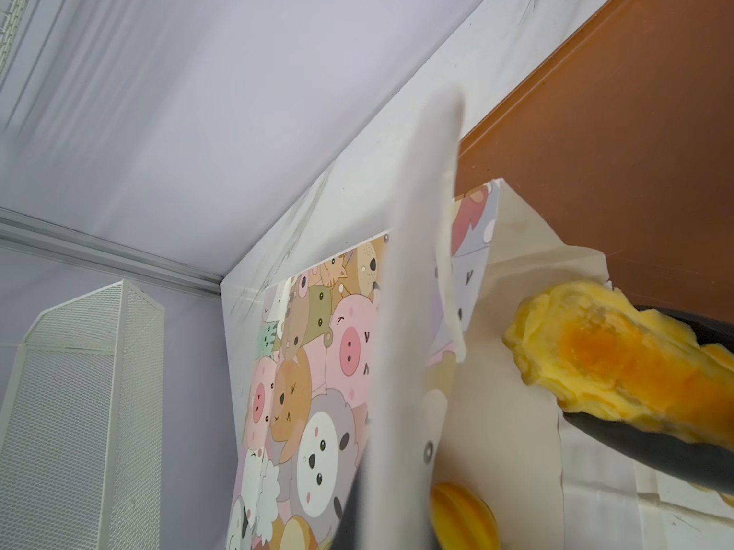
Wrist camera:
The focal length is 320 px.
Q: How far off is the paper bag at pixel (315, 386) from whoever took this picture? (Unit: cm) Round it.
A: 25 cm
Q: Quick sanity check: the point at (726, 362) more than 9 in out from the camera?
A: No
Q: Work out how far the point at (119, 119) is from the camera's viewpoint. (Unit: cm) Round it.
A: 41 cm
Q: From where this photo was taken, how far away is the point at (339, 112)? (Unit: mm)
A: 478 mm
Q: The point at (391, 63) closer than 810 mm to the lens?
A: Yes
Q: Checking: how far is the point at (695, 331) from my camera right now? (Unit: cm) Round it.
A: 15 cm
